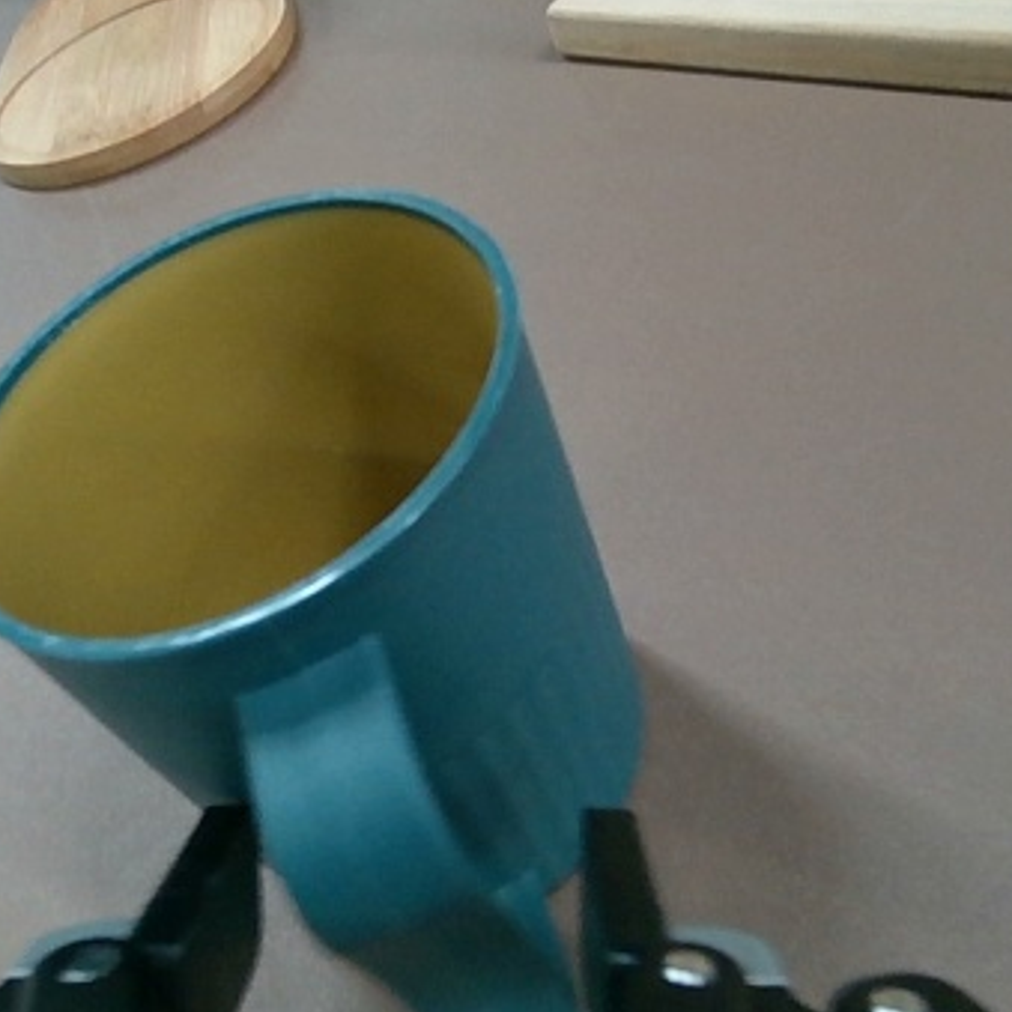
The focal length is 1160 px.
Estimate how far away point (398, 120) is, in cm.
38.8
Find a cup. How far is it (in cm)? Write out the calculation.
Pixel: (261, 494)
Endpoints: (86, 292), (626, 795)
Size in pixels = √((626 − 86)² + (795 − 292)²) = 738 px
Real size ≈ 11.8 cm
Depth = focal length × real size / size in pixels = 1160 × 11.8 / 738 = 18.5 cm
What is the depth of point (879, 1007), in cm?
10.8
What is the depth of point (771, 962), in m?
0.156
